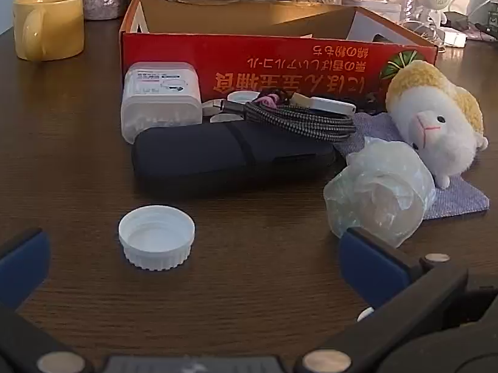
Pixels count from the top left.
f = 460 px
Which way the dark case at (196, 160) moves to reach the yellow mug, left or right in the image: left.
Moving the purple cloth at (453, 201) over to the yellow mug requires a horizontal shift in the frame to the left.
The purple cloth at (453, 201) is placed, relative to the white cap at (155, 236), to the right in this shot.
